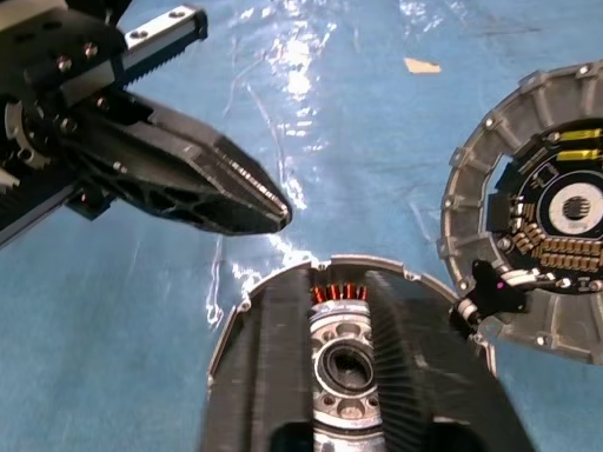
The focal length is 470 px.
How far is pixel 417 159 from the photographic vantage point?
285 millimetres

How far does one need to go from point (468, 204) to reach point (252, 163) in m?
0.081

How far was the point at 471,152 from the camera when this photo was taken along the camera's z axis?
0.558 ft

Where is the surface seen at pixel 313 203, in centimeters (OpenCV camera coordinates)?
(0.7, -1.3, 26.3)

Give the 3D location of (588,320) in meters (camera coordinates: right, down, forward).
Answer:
(0.080, 0.026, 0.131)

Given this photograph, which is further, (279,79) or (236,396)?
(279,79)

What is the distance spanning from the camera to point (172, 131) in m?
0.137

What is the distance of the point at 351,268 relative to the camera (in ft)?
0.576

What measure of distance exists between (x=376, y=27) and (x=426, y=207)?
0.250 meters

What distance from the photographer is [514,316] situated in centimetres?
14.7

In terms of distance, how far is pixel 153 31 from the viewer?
0.172 metres

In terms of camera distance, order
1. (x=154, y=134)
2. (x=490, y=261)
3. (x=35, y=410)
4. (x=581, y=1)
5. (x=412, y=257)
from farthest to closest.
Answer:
1. (x=581, y=1)
2. (x=412, y=257)
3. (x=35, y=410)
4. (x=490, y=261)
5. (x=154, y=134)

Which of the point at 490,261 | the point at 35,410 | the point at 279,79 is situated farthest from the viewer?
the point at 279,79

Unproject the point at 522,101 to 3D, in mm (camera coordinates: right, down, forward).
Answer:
(73, -41, 158)

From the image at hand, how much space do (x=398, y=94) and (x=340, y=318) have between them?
227 mm

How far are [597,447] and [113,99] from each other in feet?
0.648

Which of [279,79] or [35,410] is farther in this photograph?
[279,79]

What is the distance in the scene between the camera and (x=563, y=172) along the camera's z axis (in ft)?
0.485

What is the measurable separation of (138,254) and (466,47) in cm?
31.2

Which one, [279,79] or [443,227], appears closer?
[443,227]

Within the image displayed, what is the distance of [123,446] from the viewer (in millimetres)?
170

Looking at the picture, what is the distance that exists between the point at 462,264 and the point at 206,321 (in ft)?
0.369

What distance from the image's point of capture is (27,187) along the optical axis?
0.147 meters
